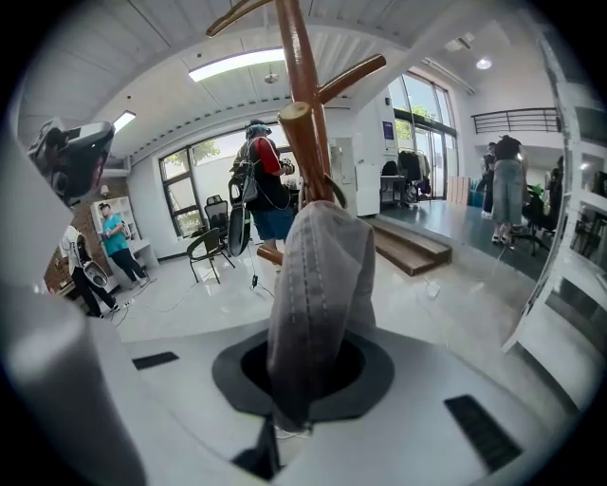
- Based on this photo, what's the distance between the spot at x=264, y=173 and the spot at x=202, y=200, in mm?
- Approximately 2844 mm.
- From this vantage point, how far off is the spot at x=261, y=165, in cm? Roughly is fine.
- It's roughly 105 cm from the lens.
